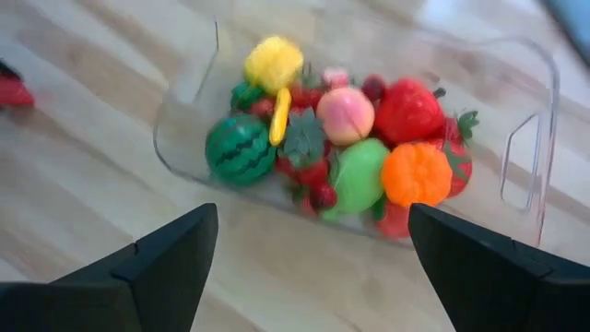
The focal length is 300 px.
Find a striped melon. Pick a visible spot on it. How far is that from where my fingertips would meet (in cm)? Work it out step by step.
Where the fingertips would meet: at (322, 216), depth ≈ 10.9 cm
Striped melon: at (240, 149), depth ≈ 24.0 cm
Ahead = object depth - fingertip depth = 24.0 - 10.9 = 13.1 cm
Right of the fingertips ≈ -5.3 cm
Down from the fingertips ≈ -3.1 cm
Distance = sqrt(ahead^2 + right^2 + down^2) = sqrt(13.1^2 + (-5.3)^2 + (-3.1)^2) = 14.5 cm
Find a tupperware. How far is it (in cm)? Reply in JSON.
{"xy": [544, 111], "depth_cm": 32.1}
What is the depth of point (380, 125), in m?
0.28
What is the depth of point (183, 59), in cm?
32.1
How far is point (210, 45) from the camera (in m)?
0.33
